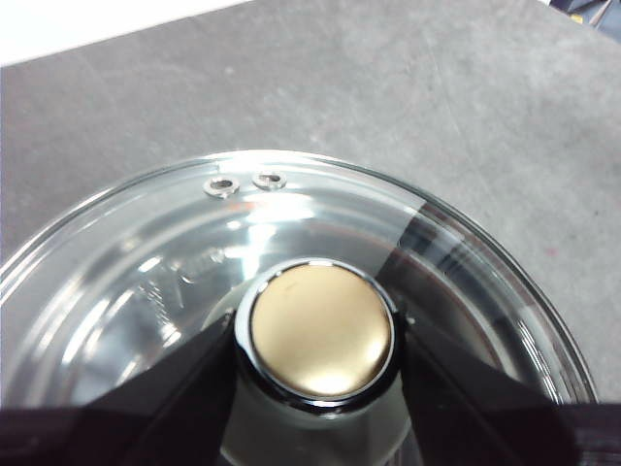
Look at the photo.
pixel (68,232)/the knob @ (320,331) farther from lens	Pixel (68,232).
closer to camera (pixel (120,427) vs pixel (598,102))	Pixel (120,427).
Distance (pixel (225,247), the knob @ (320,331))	103 mm.
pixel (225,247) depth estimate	200 mm.
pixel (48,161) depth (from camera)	440 mm.
